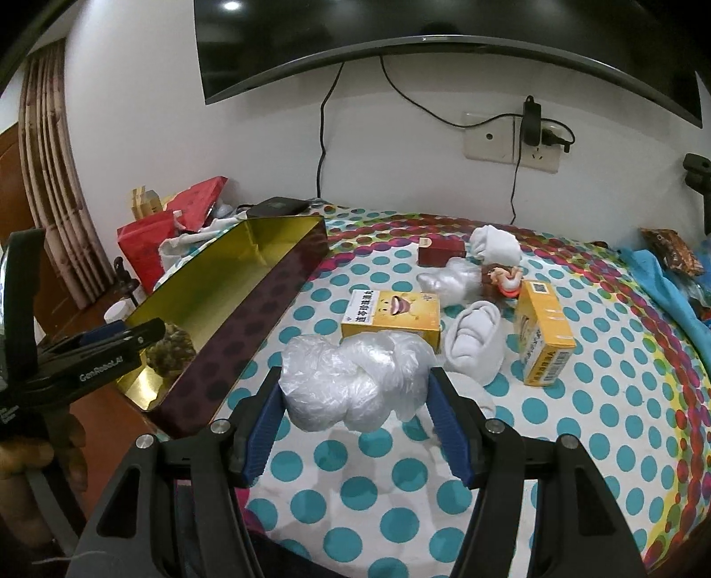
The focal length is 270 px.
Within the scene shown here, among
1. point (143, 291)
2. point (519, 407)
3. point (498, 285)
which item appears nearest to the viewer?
point (519, 407)

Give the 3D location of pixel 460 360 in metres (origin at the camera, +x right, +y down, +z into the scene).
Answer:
(0.076, 0.051, 0.183)

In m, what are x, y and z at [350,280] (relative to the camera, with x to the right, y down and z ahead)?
(-0.006, -0.011, 0.344)

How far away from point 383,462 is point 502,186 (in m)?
0.461

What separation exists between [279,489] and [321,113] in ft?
1.816

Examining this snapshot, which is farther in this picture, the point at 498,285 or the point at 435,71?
the point at 435,71

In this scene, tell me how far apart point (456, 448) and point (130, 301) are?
676 millimetres

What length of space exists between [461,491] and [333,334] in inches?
7.24

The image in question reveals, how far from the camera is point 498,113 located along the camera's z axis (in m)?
0.339

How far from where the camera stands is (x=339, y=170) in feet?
1.748

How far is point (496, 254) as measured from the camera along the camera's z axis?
1.027 feet

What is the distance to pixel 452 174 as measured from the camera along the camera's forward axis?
0.442 m

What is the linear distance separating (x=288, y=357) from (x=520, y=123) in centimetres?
48.0

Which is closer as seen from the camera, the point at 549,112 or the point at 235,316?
the point at 235,316

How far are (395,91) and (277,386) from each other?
497mm

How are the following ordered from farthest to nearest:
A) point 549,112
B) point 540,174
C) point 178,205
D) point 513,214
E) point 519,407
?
point 178,205
point 513,214
point 540,174
point 549,112
point 519,407

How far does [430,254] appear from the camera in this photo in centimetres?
33.9

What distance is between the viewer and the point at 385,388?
10.0 centimetres

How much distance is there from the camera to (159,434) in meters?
0.179

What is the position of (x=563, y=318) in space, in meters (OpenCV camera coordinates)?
(0.170, 0.022, 0.176)

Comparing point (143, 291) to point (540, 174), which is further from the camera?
point (143, 291)

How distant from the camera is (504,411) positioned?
17.4cm

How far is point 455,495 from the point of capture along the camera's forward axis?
13.0 cm
